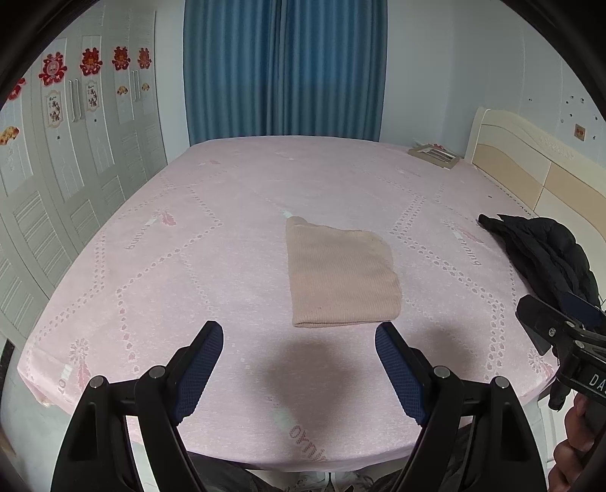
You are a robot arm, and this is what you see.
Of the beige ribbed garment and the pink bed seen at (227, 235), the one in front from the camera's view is the beige ribbed garment.
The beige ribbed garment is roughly 221 mm across.
